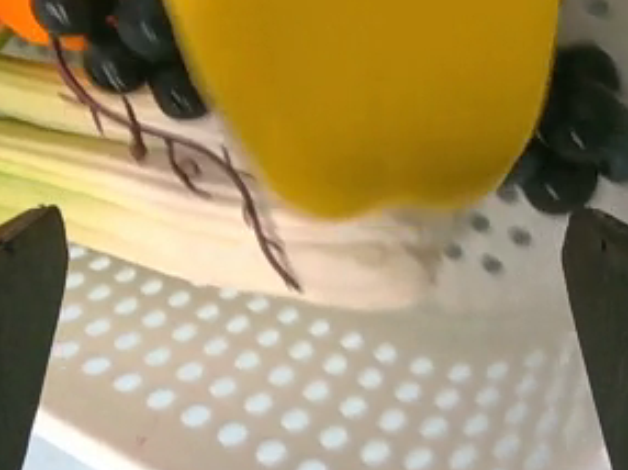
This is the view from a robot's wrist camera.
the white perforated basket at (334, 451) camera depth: 8.4 in
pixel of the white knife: white knife not found
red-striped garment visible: no
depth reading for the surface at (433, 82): 6.0 in
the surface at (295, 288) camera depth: 8.8 in
